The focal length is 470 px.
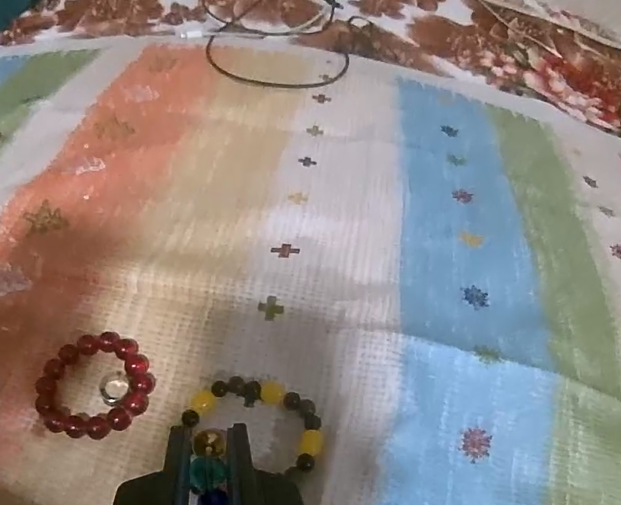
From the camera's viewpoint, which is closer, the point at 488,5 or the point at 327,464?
the point at 327,464

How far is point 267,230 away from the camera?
353mm

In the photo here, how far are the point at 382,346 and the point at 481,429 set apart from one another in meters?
0.08

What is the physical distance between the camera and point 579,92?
65.7cm

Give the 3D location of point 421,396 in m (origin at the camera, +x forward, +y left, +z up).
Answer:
(0.267, -0.069, -0.083)

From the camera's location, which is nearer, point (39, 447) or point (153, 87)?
point (39, 447)

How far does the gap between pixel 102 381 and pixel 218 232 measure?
141mm

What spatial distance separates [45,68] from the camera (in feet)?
1.76

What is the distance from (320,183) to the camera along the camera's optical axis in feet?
1.31

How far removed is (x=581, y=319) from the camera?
1.115 feet

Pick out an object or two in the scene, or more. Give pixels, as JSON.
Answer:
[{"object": "red bead bracelet", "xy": [95, 395]}, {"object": "yellow-and-dark bead bracelet", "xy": [278, 416]}, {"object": "multicoloured bead bracelet", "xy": [213, 496]}]

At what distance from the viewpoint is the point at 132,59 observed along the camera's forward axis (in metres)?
0.54

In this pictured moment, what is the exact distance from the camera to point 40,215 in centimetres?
33.8

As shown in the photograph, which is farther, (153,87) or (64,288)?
(153,87)

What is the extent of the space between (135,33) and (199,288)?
0.50 meters

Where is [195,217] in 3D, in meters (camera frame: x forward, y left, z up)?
(0.354, 0.088, 0.028)

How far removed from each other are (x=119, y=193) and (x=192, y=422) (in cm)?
21.2

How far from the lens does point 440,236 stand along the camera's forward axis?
0.38 meters
